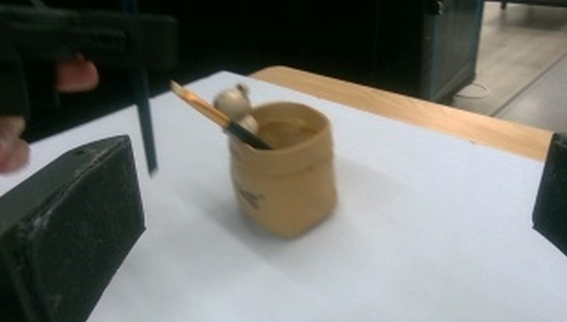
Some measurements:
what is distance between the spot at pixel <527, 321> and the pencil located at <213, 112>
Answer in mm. ~217 millimeters
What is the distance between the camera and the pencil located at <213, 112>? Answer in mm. ~245 millimeters
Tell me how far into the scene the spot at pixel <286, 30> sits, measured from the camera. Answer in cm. ~151 centimeters
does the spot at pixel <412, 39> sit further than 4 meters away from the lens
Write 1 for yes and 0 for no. 0
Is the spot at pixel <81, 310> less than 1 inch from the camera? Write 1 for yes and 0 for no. 0
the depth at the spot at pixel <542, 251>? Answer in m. ~0.25 meters
